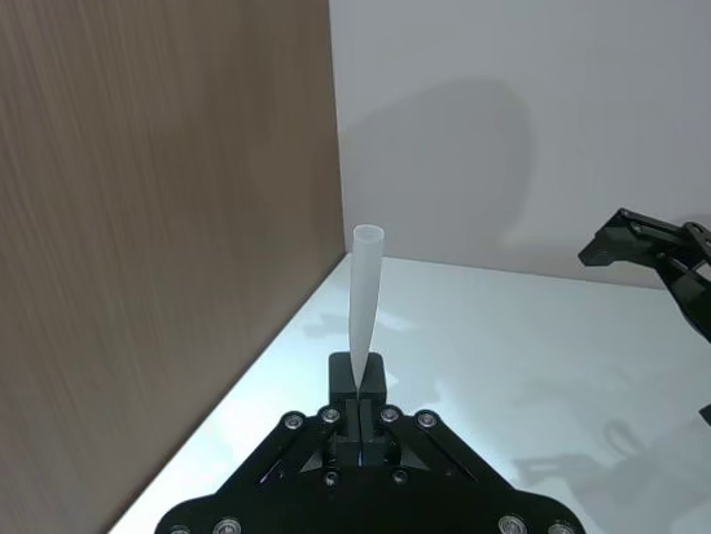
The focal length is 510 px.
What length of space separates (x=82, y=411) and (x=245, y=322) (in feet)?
0.72

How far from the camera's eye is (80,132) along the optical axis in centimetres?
32.3

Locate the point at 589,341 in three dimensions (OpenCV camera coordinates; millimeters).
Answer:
(268, 85, 594)

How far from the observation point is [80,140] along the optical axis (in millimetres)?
324

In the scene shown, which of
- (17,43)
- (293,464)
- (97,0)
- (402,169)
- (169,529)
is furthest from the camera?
(402,169)

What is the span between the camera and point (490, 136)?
25.62 inches

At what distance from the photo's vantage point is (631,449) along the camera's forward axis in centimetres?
45.4

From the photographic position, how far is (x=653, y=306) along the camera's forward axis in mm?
653

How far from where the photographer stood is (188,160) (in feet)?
1.40

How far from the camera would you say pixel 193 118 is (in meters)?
0.43

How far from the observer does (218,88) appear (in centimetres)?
45.2

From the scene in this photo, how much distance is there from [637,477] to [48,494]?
44.9 centimetres

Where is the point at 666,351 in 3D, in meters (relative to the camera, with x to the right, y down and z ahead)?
(0.341, 0.093, 0.571)

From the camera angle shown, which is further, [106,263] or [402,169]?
[402,169]

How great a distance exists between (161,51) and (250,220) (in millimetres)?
200

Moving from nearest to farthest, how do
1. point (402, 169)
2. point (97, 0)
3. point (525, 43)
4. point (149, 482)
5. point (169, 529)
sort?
point (169, 529)
point (97, 0)
point (149, 482)
point (525, 43)
point (402, 169)

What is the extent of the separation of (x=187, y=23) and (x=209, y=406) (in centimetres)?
35.6

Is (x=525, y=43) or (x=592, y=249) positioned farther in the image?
(x=525, y=43)

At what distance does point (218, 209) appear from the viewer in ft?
1.57

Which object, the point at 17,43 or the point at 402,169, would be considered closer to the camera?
the point at 17,43

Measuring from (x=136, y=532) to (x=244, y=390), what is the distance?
17.5cm

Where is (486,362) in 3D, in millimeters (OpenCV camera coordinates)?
(143, 104, 566)

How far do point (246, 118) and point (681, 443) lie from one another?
49.9 cm
